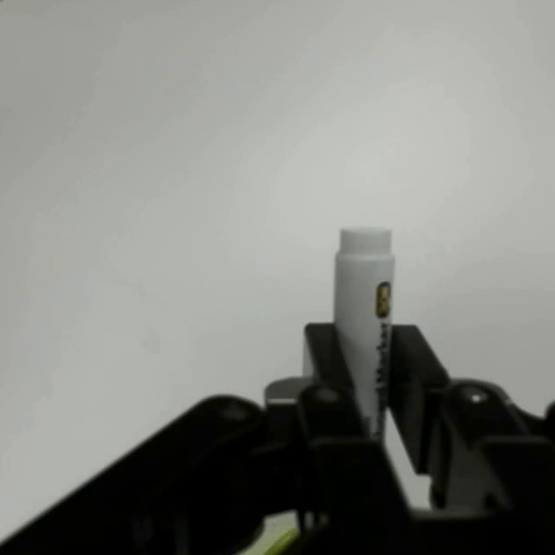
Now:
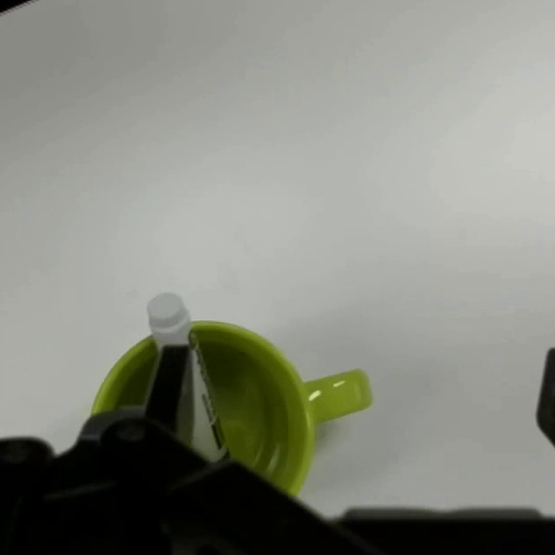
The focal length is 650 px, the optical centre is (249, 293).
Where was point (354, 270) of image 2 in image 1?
[278, 285]
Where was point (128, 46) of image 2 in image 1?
out of view
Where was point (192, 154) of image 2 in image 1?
[66, 221]
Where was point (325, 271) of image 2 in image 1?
[250, 296]
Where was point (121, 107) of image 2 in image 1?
out of view
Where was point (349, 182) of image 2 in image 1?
[239, 201]
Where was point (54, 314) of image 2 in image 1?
out of view
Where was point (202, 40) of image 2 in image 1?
[35, 106]
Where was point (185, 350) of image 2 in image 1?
on the gripper
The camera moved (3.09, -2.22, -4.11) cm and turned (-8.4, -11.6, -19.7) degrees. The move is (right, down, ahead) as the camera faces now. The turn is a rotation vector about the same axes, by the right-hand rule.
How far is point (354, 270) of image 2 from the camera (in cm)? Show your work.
Match in image 1: (278, 285)
Lens distortion: small
Without the rotation = (278, 285) rotated by (8.4, 11.6, 19.7) degrees = (429, 223)
Shift in x = 429 − 354 = 75 px
Pixels from centre = 429 − 249 = 180 px
Depth = (focal length × move right − pixels from centre × move ahead) / shift = (650 × 3.09 − 180 × (-4.11)) / 75 = (2008.5 − (-739.8)) / 75 = 2748.3 / 75 = 36.6 cm
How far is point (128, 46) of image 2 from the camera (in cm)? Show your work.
Match in image 1: out of view, so can't triangulate
Estimated depth ≈ 37.5 cm
